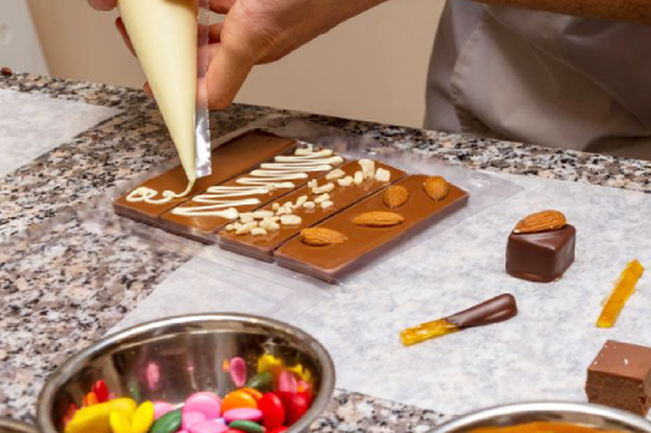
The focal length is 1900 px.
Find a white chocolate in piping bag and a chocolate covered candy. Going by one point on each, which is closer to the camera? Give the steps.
White chocolate in piping bag: at (154, 7), depth ≈ 104.7 cm
Chocolate covered candy: at (463, 320), depth ≈ 89.0 cm
Depths: 89.0 < 104.7
Closer: chocolate covered candy
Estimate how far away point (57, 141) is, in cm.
111.4
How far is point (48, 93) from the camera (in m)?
1.186
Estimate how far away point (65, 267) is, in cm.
96.0
